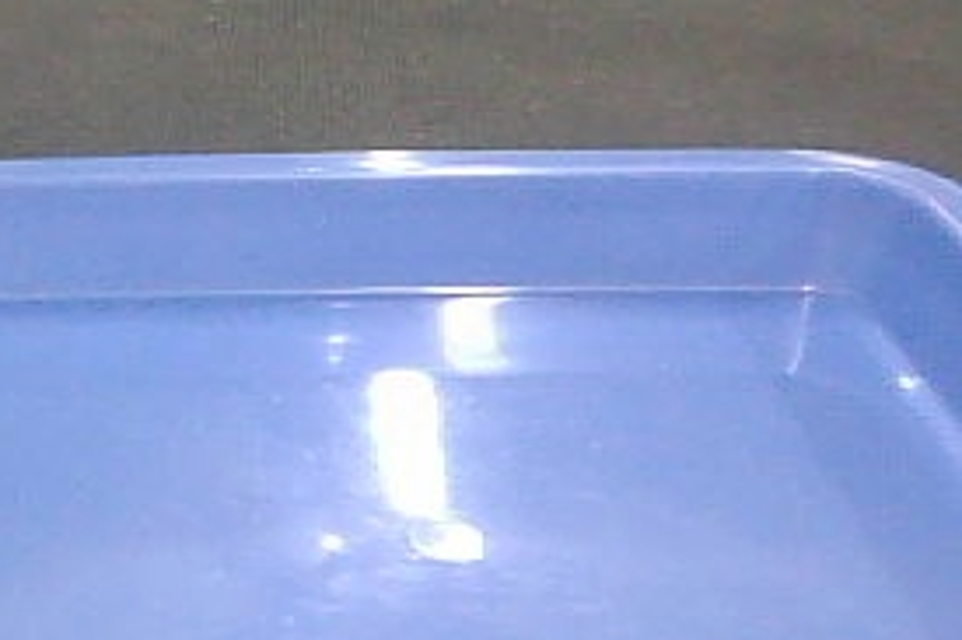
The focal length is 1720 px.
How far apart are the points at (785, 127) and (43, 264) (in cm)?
25.7
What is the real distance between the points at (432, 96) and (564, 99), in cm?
4.4
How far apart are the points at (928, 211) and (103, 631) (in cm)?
22.8
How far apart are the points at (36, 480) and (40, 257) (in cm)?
8.8
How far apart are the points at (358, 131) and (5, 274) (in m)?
0.161
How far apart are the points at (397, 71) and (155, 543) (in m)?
0.312
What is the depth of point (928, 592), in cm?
31.7
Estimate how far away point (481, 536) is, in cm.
33.1
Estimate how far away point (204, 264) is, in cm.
43.0
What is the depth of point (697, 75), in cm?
59.4
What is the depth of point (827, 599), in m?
0.313
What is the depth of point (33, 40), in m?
0.656
